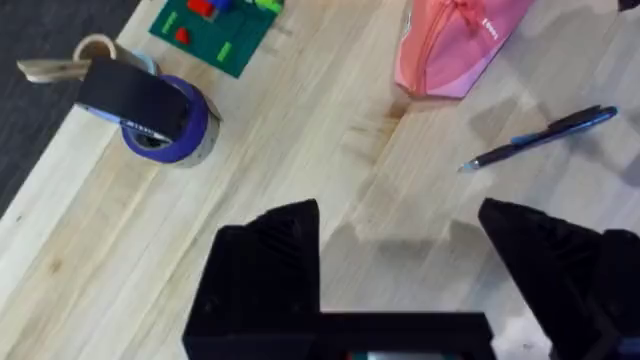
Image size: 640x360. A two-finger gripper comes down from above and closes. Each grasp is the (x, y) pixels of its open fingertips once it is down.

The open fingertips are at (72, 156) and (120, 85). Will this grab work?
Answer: No

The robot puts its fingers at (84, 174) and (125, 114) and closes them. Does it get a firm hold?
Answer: No

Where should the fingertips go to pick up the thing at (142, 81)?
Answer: [[103, 133], [147, 58]]

